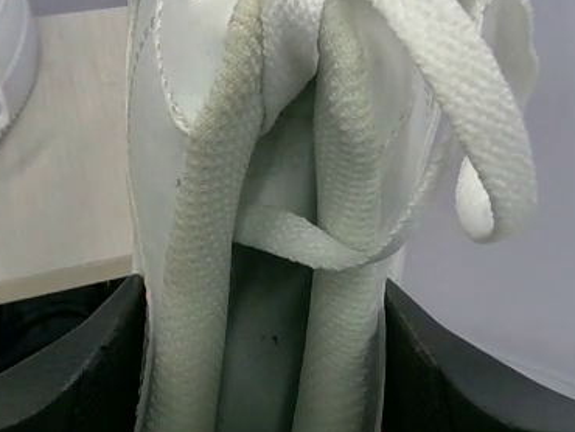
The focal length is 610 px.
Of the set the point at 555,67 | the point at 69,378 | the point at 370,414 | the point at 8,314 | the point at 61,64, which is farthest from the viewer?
the point at 8,314

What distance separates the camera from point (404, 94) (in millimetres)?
98

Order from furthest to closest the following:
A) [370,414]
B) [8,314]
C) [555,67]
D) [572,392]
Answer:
[572,392] → [8,314] → [555,67] → [370,414]

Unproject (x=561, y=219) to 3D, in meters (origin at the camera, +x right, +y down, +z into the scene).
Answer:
(0.220, 0.003, 0.491)

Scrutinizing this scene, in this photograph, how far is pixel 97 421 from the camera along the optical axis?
0.300 feet

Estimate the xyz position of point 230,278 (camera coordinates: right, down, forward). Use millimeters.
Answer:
(-10, 11, 108)

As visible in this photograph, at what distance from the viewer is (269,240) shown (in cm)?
10.0

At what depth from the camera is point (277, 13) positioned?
0.279 ft

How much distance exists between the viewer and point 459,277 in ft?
1.912

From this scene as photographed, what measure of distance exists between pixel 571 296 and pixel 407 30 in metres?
0.527

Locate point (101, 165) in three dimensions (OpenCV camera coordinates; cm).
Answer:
(-9.4, -2.5, 30.6)

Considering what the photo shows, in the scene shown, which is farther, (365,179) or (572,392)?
(572,392)

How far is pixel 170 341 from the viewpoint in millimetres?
99

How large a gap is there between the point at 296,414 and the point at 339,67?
0.199ft

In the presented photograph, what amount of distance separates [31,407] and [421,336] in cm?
6.3

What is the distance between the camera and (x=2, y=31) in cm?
30.5

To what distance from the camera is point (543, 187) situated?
476mm

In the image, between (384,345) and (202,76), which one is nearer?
(202,76)

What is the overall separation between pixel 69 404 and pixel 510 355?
62.6cm

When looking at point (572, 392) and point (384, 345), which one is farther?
point (572, 392)

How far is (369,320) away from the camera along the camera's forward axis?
10.9cm

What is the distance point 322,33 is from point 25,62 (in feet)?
0.950
